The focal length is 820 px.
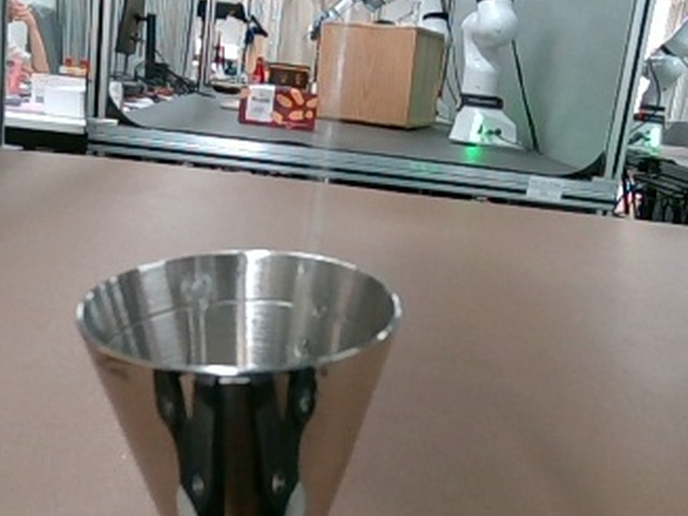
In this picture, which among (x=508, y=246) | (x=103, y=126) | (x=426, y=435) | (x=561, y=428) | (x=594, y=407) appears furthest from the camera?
(x=103, y=126)

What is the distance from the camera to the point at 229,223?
0.85 meters

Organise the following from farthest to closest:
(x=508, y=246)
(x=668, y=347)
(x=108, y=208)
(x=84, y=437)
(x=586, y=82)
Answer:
(x=586, y=82) → (x=508, y=246) → (x=108, y=208) → (x=668, y=347) → (x=84, y=437)

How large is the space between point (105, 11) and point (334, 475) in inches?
72.45

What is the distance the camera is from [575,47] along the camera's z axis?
2.20 metres

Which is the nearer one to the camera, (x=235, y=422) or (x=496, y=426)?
(x=235, y=422)

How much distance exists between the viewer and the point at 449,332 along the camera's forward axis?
56.6cm

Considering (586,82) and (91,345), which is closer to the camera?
(91,345)

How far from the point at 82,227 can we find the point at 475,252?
0.40 meters

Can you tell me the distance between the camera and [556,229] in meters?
1.10

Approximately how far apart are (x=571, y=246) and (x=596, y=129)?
3.614 feet

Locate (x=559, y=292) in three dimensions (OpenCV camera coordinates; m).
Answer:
(0.188, 0.031, 0.726)

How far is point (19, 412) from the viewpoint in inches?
14.08

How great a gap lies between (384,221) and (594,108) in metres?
1.23

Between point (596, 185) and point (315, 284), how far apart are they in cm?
178.1

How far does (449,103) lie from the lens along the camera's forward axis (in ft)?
9.52

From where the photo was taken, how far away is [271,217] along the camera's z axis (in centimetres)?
91.8

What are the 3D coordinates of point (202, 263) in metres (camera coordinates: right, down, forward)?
(-0.023, 0.001, 0.134)

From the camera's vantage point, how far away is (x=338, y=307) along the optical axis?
0.12m

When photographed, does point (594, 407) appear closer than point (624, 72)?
Yes

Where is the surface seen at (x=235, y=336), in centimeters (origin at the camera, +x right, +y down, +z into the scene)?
(-1.7, 1.3, 12.8)

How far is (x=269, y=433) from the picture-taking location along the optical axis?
9.5cm
